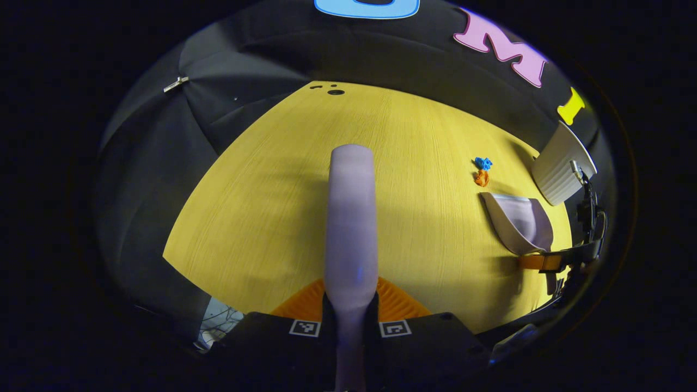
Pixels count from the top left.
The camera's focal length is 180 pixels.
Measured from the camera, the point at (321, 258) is 7.7 in away.
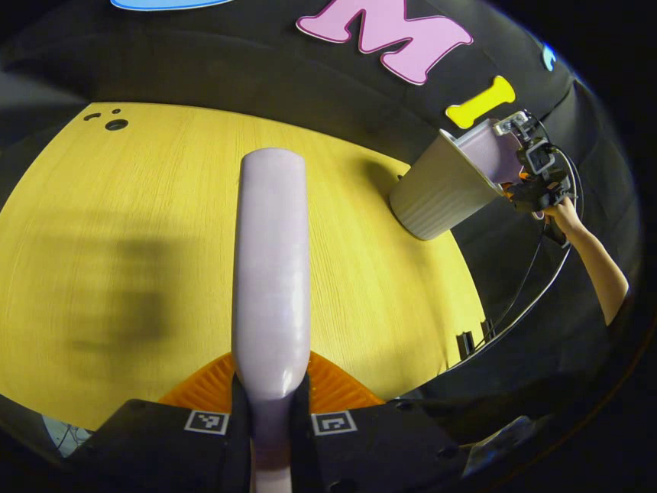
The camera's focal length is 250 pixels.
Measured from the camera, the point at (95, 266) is 7.5 in away.
